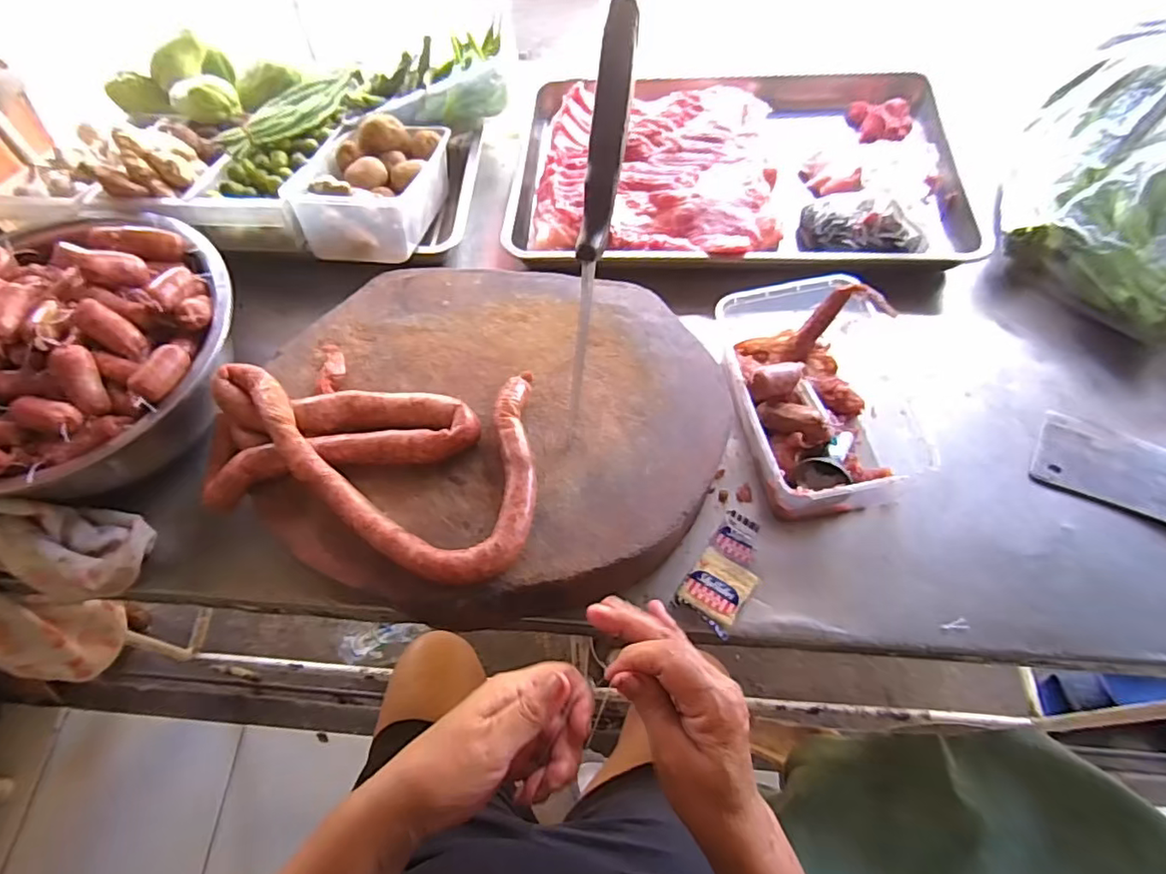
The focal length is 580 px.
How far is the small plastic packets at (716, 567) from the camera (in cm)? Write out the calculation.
Edges: (757, 523), (698, 614)
Actual size ≈ 10.7 cm
Size in pixels = √((757 - 698)² + (614 - 523)²) = 108 px
Depth = focal length × actual size / size in pixels = 580 × 10.7 / 108 = 57.5 cm
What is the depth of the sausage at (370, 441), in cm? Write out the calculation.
Edges: (209, 468), (536, 482)
Actual size ≈ 29.9 cm
Size in pixels = √((536 - 209)² + (482 - 468)²) = 327 px
Depth = focal length × actual size / size in pixels = 580 × 29.9 / 327 = 53.0 cm
